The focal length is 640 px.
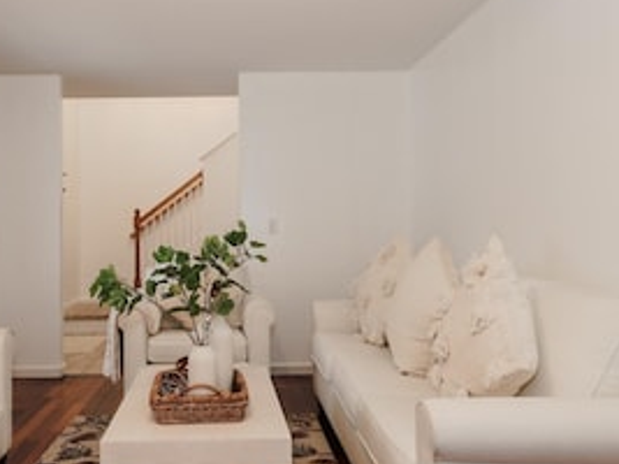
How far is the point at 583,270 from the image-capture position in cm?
275

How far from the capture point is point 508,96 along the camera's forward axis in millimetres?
3435

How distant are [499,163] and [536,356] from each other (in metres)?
1.64

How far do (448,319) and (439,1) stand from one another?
1.84 m

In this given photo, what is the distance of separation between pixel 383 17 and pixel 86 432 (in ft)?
9.63

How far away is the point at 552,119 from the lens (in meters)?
2.97

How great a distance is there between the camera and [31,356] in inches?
190

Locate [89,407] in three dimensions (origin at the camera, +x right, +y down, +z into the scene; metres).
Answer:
(-1.44, 1.12, 4.06)

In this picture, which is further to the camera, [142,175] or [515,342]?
[142,175]

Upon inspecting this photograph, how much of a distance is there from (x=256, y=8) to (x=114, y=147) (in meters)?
5.38

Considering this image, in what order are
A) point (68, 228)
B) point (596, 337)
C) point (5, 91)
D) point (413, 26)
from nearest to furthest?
point (596, 337) < point (413, 26) < point (5, 91) < point (68, 228)

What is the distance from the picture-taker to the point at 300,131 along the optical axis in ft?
16.8

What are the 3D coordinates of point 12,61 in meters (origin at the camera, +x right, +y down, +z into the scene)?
(-2.17, -1.24, 4.38)

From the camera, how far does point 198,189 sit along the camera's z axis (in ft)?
25.0

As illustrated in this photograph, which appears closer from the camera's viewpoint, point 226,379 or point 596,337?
point 596,337

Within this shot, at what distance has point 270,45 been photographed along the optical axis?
428 cm

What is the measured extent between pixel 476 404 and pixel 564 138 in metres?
1.56

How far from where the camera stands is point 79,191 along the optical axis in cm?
811

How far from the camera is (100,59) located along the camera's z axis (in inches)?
172

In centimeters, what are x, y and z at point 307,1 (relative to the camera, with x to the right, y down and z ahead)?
(-3, -125, 344)

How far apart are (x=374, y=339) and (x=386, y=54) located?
2.13 metres

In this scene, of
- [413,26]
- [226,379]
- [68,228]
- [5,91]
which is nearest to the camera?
[226,379]

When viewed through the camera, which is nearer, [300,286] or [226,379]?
[226,379]
